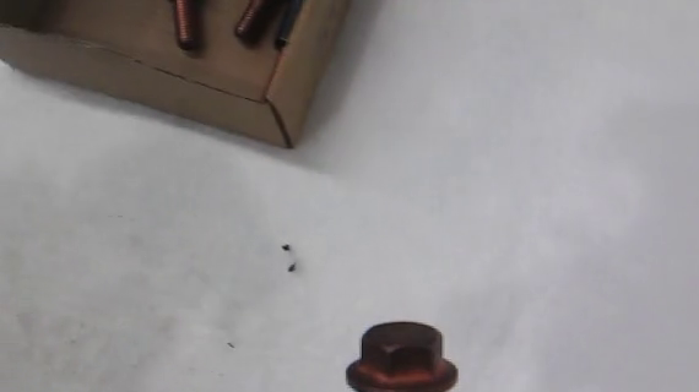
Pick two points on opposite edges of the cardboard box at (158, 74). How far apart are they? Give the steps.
Actual span: about 14.0 cm
Endpoints: (28, 74), (323, 74)
Apparent span = 323 - 28 = 295 px
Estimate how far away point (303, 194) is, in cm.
28.5
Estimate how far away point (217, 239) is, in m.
0.282
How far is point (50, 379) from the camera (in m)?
0.272
